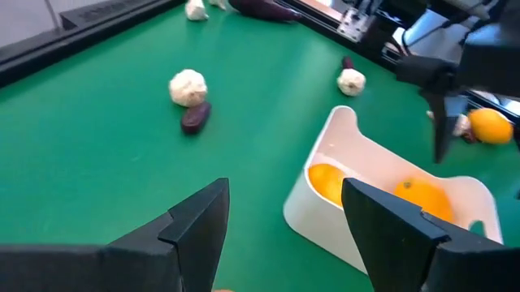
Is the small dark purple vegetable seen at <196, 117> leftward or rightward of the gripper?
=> left
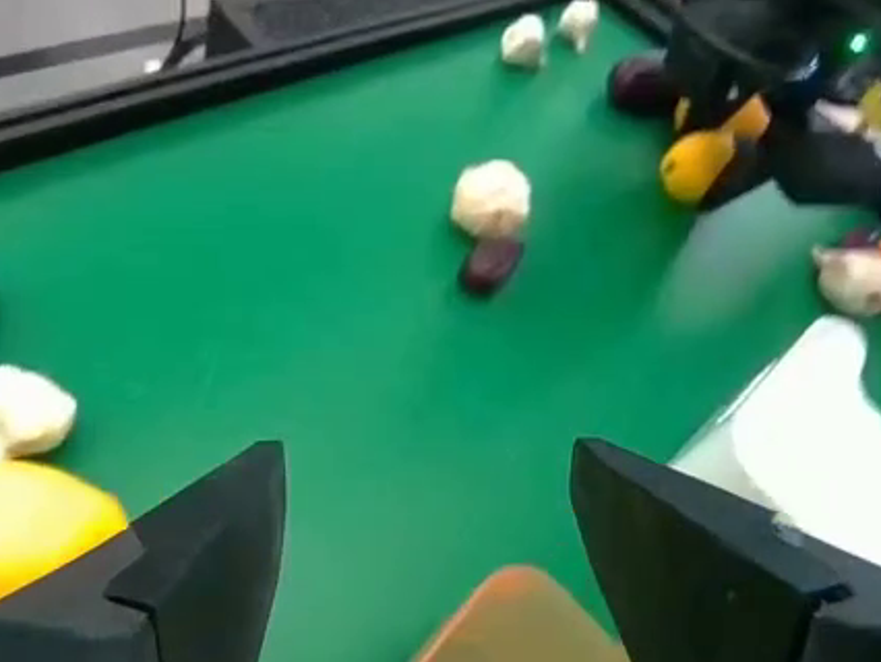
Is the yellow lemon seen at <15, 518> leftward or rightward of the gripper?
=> left
